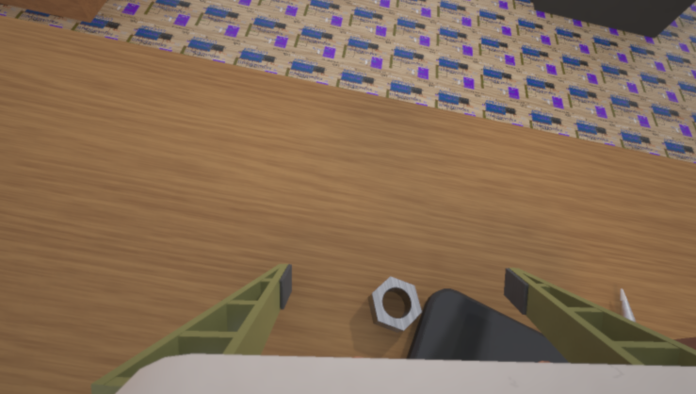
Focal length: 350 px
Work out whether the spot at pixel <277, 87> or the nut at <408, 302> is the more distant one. spot at pixel <277, 87>
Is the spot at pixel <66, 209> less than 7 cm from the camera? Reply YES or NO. NO.
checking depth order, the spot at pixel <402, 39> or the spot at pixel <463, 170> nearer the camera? spot at pixel <463, 170>
